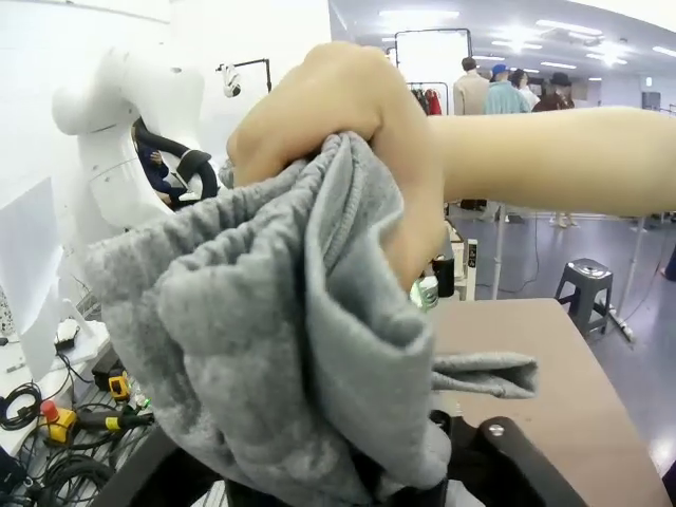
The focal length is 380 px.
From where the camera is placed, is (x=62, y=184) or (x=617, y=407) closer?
(x=617, y=407)

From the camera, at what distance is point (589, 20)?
148.92 inches

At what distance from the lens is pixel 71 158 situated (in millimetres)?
2506

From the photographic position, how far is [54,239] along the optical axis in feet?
3.034

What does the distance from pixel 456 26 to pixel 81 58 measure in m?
4.620

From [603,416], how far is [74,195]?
11.415 ft

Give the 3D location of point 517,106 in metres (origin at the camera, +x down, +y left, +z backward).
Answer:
(-1.591, -1.813, -3.375)

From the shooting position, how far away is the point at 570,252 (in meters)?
3.083

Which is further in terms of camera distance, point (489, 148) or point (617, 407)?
point (617, 407)

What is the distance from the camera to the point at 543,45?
14.668 feet

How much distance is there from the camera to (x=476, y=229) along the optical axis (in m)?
3.798

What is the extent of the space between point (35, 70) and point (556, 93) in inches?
185.07

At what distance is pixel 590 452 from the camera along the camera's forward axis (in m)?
0.419

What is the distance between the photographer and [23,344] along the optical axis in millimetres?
557

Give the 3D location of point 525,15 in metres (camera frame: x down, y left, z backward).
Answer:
(-3.521, -2.657, -4.165)

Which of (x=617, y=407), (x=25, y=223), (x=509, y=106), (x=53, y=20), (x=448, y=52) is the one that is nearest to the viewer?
(x=617, y=407)

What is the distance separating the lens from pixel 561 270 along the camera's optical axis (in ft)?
9.205

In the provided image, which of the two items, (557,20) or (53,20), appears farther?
(557,20)

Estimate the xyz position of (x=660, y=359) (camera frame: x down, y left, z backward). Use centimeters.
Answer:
(57.7, -190.7, -162.7)

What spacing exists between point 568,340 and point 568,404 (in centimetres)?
19.0

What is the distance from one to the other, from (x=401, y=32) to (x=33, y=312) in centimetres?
481.0

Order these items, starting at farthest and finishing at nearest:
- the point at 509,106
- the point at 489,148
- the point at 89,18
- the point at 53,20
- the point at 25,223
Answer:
1. the point at 509,106
2. the point at 89,18
3. the point at 53,20
4. the point at 25,223
5. the point at 489,148

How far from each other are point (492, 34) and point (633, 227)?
3269 millimetres
